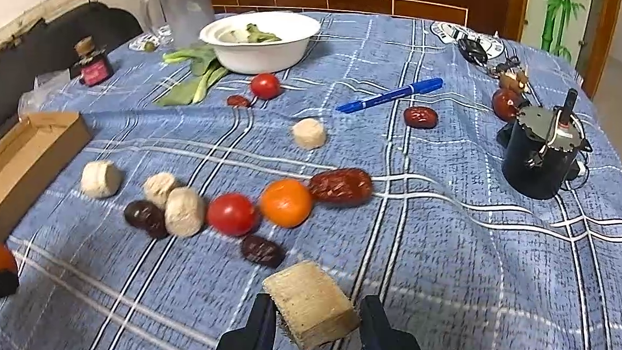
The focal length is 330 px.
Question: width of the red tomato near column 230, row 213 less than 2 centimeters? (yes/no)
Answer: No

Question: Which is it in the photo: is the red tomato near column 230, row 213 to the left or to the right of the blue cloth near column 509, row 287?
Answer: Left

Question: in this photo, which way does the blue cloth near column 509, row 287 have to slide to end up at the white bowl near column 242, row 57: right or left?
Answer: Left

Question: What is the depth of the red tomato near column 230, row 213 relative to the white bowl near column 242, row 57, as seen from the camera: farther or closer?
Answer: Closer

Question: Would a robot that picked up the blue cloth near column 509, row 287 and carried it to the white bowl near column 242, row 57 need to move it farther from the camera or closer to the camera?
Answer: Farther

